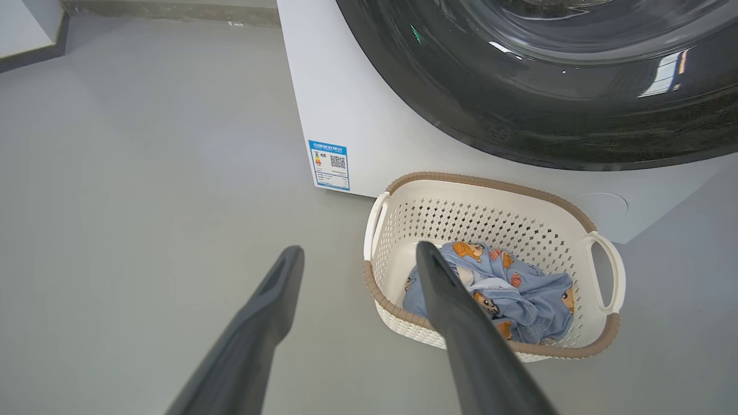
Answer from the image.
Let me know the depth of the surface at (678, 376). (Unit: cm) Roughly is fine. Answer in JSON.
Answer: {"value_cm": 36}
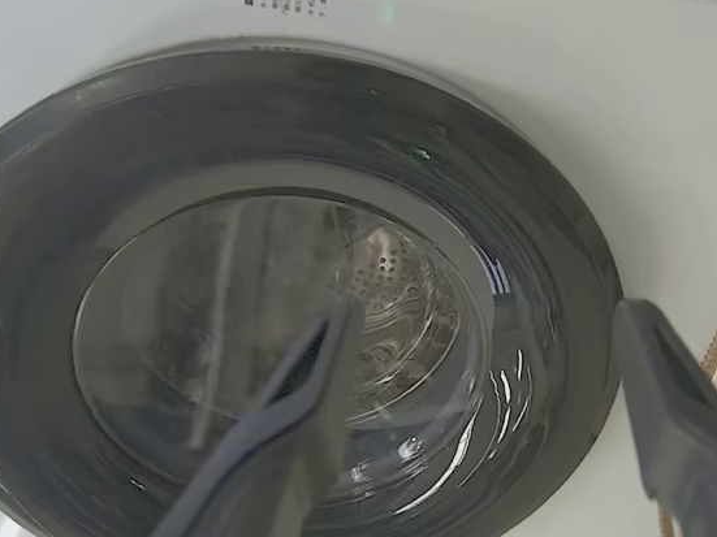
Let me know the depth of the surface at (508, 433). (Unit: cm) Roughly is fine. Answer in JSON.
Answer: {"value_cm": 49}
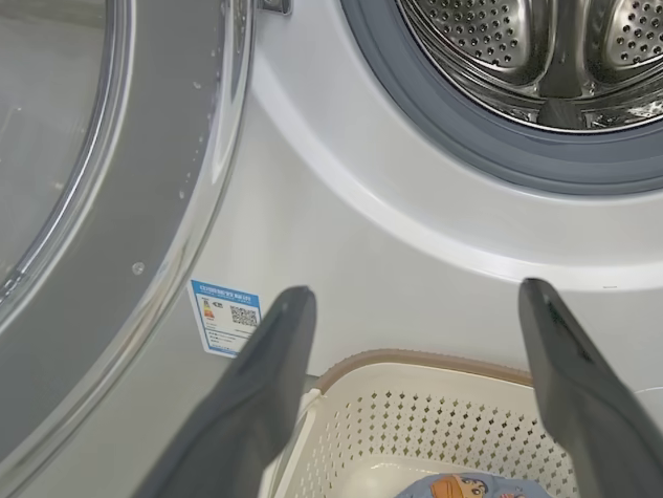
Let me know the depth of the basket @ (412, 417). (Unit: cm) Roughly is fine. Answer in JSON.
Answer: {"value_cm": 48}
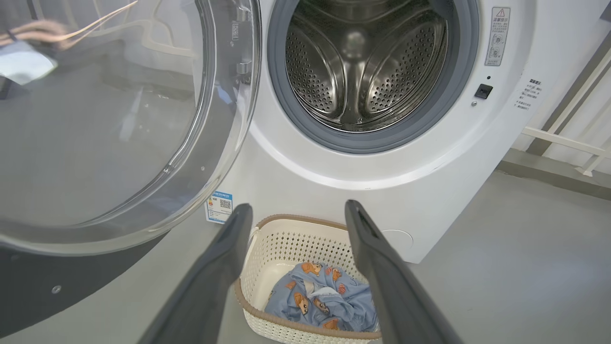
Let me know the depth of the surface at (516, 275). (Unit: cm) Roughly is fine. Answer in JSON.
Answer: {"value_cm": 65}
